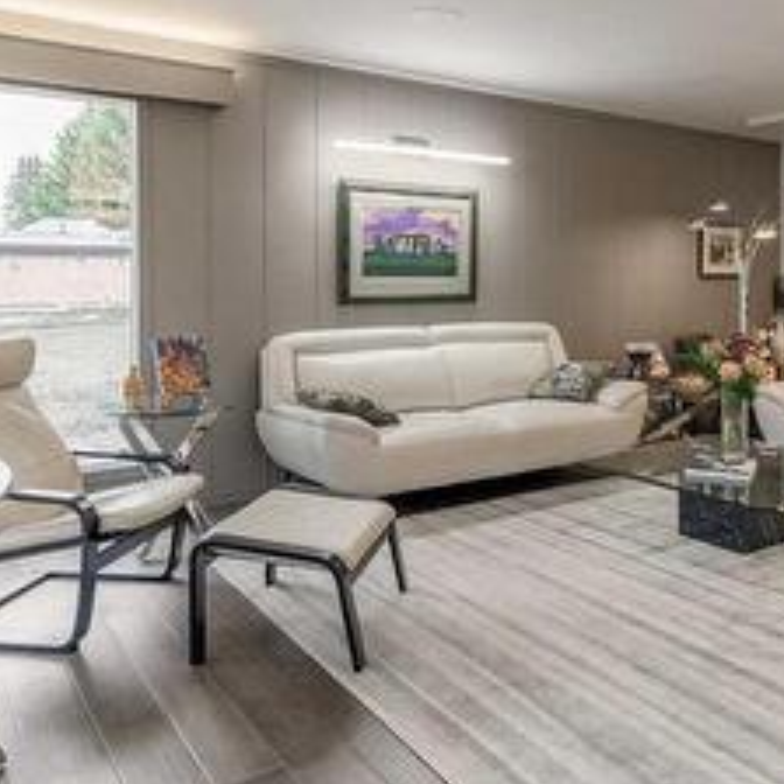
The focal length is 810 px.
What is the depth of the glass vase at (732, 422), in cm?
379.5
